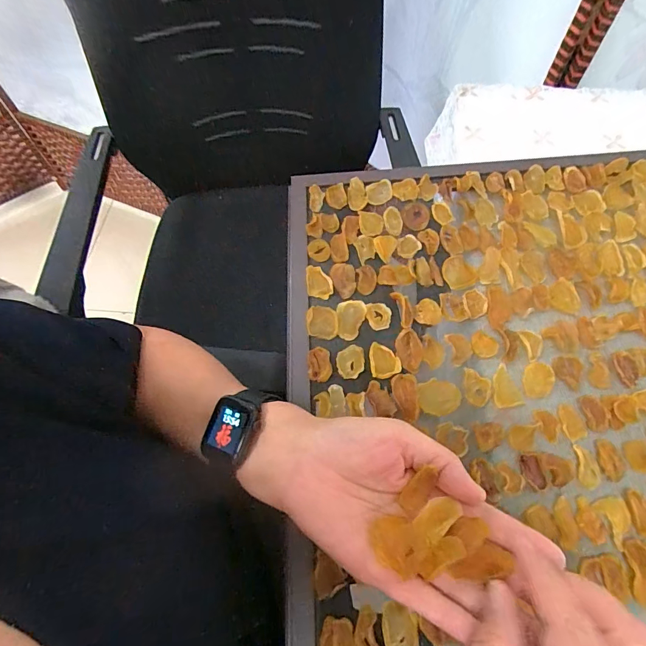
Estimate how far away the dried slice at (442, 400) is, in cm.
34.2
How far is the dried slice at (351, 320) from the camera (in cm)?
37.5
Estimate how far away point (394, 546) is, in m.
0.229
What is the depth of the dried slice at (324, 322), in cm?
37.2
